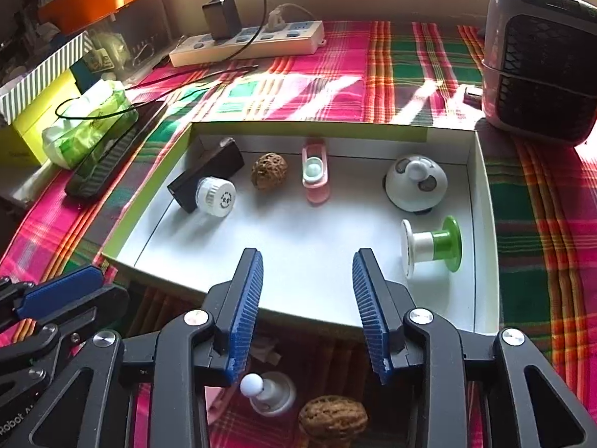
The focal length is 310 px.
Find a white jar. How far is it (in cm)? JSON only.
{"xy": [216, 197], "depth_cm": 21.5}
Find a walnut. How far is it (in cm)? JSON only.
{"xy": [270, 170], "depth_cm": 22.6}
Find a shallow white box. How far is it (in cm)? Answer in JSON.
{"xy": [481, 193], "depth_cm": 17.6}
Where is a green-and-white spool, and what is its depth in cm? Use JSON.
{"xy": [432, 244], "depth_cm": 15.9}
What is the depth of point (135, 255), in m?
0.208
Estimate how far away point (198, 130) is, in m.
0.274
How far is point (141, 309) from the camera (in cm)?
18.7
